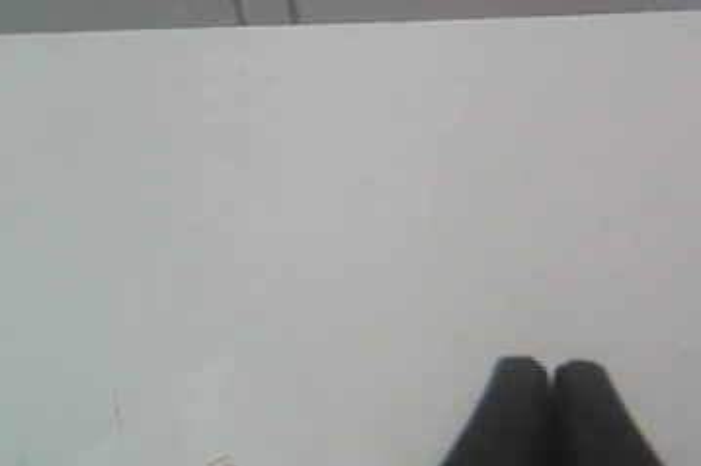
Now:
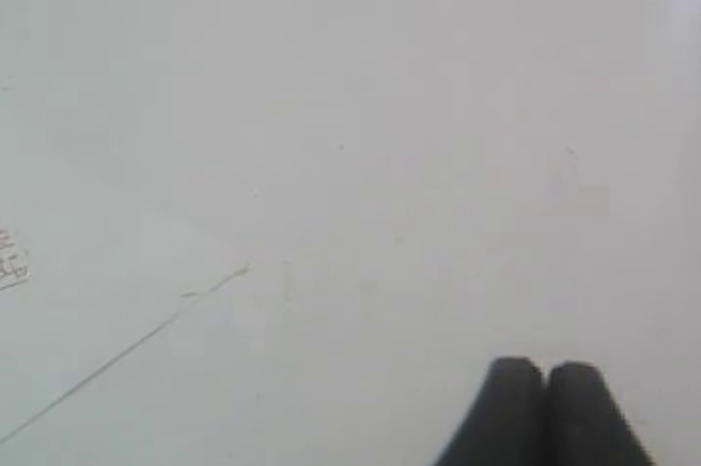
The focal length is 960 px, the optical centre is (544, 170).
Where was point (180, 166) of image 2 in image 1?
[363, 388]
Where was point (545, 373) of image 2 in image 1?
on the gripper
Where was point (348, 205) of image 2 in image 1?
hidden
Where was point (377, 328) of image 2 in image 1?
out of view
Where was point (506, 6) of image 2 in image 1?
[626, 177]
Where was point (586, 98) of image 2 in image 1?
out of view
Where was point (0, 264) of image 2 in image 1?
out of view
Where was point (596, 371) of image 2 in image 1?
on the gripper
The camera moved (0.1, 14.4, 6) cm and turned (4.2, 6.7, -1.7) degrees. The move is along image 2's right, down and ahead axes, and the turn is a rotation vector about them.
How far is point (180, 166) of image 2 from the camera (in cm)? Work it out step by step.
Same point in image 1: (363, 388)
Lens distortion: small
Without the rotation = (363, 388) rotated by (-4.2, -6.7, 1.7) degrees = (231, 464)
Disparity in y = 464 - 166 = 298 px
Pixels from centre = 464 - 170 = 294 px
Depth = (focal length * move down - pixels from centre * move ahead) / disparity = (960 * 14.4 - 294 * 6) / 298 = (13824 - 1764) / 298 = 12060 / 298 = 40.5 cm
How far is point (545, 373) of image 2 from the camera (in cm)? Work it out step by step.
Same point in image 1: it moves with the camera, so can't triangulate
Depth ≈ 10.2 cm
